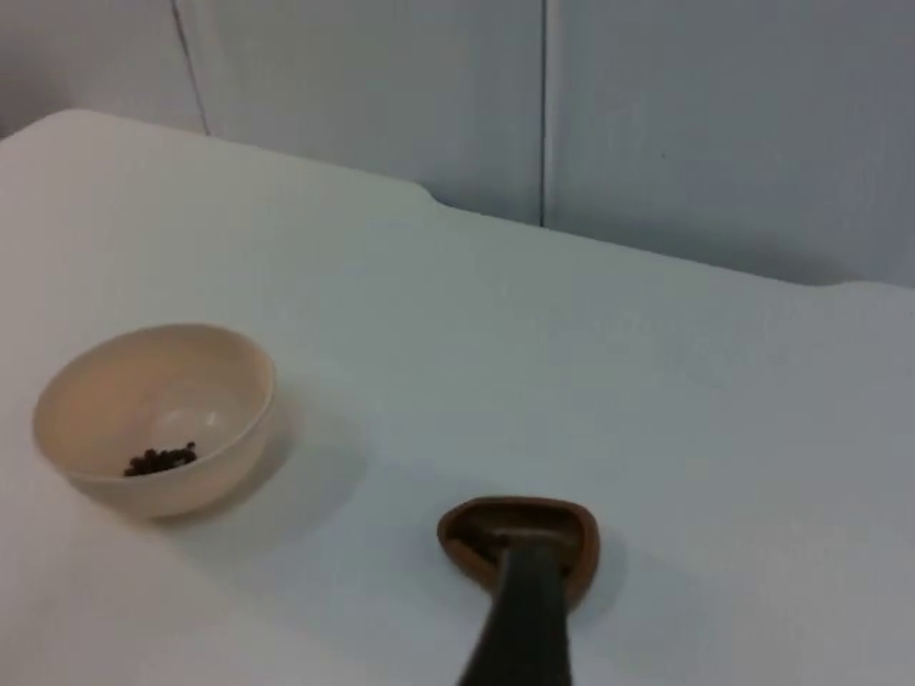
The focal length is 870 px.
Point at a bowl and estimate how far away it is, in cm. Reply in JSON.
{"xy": [155, 415], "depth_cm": 60.5}
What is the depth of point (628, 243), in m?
0.801
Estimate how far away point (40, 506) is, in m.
0.563
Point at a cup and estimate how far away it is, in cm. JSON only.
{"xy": [516, 530], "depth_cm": 52.2}
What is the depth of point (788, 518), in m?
0.531
